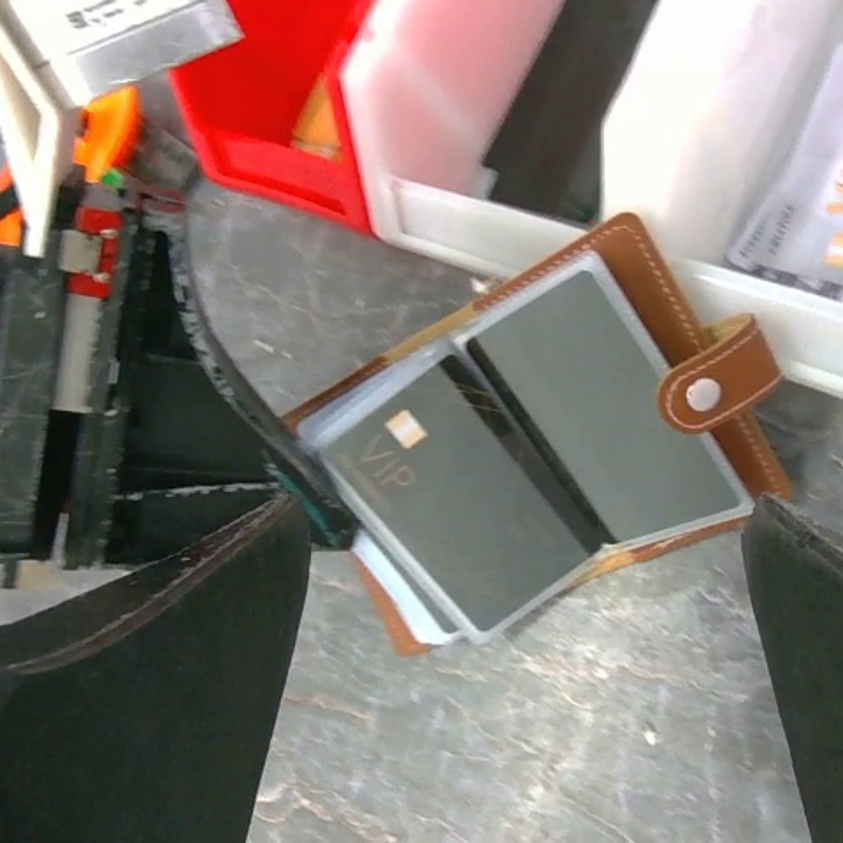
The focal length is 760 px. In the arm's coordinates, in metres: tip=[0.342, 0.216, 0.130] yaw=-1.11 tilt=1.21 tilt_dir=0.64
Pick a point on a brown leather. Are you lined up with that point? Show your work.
Brown leather: at (736, 369)
Spot straight below the gripper: (682, 565)
Offset right in the picture ≈ 0.031 m
Offset up in the picture ≈ 0.047 m
Picture right, in the arm's axes = (cos(yaw), sin(yaw)) = (cos(-1.11), sin(-1.11)) = (0.445, -0.896)
Picture up, in the arm's axes = (-sin(yaw), cos(yaw)) = (0.896, 0.445)
Move = offset right · picture right + offset up · picture up = 0.031 · (0.445, -0.896) + 0.047 · (0.896, 0.445) = (0.056, -0.007) m
Goal = tip + move = (0.342, 0.216) + (0.056, -0.007) = (0.398, 0.209) m
Distance to move = √(0.056² + (-0.007)²) = 0.056 m
Lined up (within 0.02 m)? 0.056 ≥ 0.02, so no
